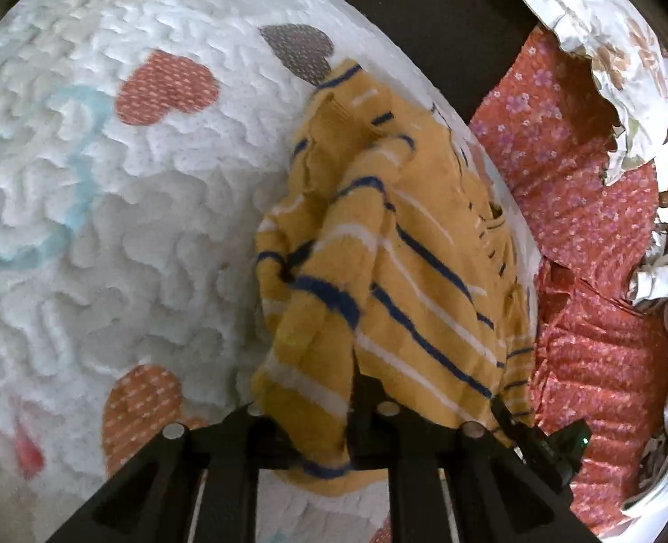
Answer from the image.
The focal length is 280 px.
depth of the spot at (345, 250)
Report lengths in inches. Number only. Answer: 3.9
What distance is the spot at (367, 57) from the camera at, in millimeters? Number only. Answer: 221
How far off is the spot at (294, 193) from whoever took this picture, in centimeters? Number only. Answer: 12.6
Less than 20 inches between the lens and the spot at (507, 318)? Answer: Yes
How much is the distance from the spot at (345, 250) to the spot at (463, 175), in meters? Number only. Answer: 0.235
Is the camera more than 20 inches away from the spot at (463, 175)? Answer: No
